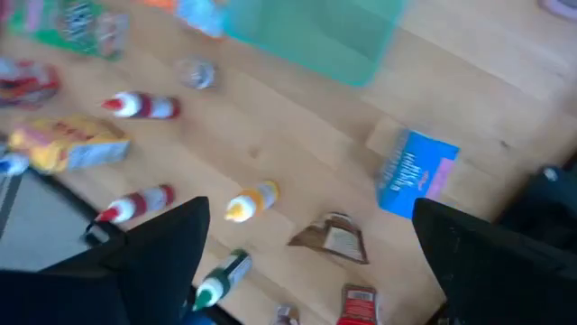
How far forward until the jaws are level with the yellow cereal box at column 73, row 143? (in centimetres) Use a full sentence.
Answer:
The forward offset of the yellow cereal box from the gripper's fingertips along the gripper's axis is 26.3 cm.
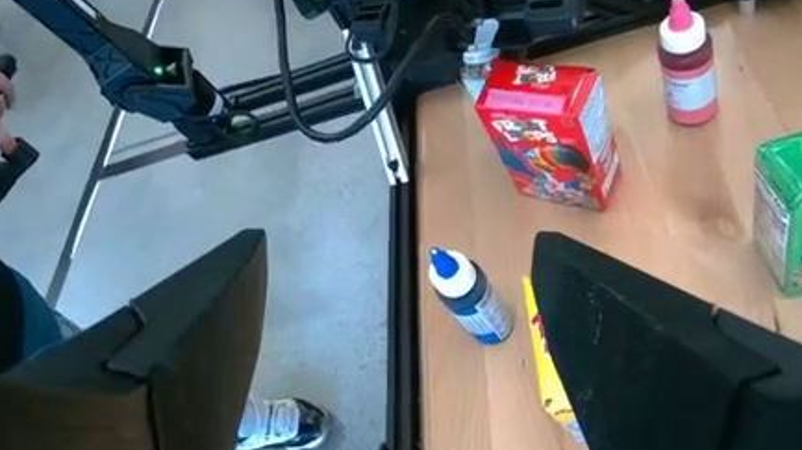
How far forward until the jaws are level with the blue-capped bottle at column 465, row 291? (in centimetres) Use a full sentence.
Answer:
The forward offset of the blue-capped bottle at column 465, row 291 from the gripper's fingertips along the gripper's axis is 23.4 cm.
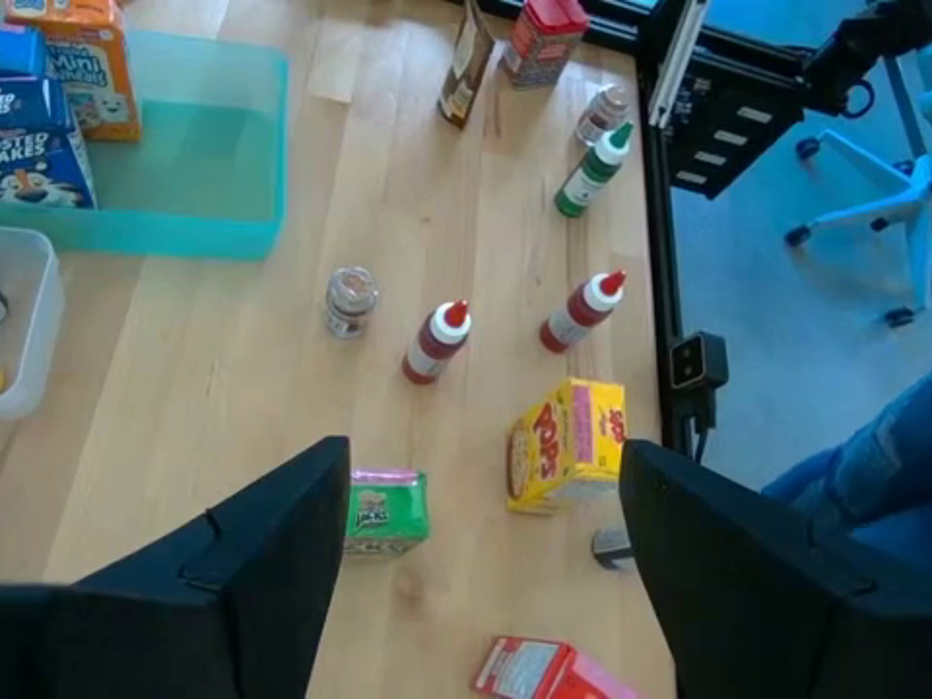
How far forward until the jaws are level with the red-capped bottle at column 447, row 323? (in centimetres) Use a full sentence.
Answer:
The forward offset of the red-capped bottle at column 447, row 323 from the gripper's fingertips along the gripper's axis is 33.6 cm.
